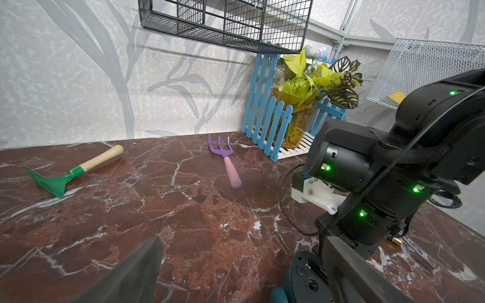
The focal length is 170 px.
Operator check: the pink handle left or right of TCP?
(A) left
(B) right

A

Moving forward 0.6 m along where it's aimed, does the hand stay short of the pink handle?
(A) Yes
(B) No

B

